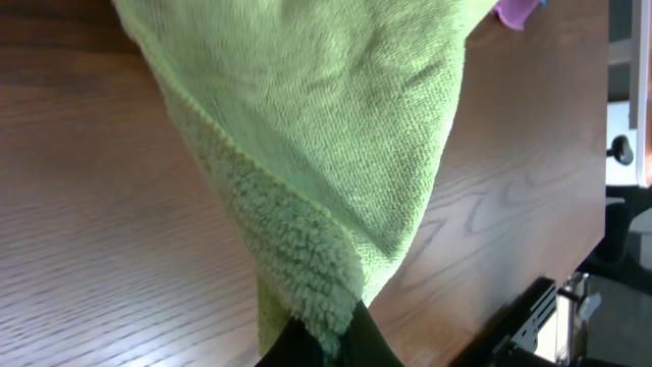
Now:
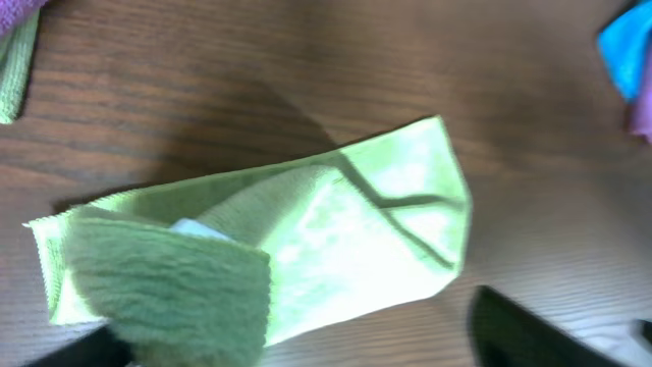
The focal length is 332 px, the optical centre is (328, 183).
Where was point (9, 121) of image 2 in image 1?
out of view
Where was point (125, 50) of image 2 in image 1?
out of view
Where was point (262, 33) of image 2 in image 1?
out of view
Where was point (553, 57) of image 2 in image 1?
out of view
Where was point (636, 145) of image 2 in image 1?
[488, 22]
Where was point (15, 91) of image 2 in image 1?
out of view
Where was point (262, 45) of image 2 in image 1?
out of view
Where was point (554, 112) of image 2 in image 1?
out of view
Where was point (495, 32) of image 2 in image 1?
out of view
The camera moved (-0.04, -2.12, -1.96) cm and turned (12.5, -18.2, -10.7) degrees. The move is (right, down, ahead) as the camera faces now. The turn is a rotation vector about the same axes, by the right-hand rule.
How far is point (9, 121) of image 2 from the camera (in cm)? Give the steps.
In image 1: out of view, so can't triangulate
Estimated depth ≈ 18.7 cm
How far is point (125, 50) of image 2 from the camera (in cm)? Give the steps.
In image 1: out of view, so can't triangulate
Estimated depth ≈ 21.3 cm
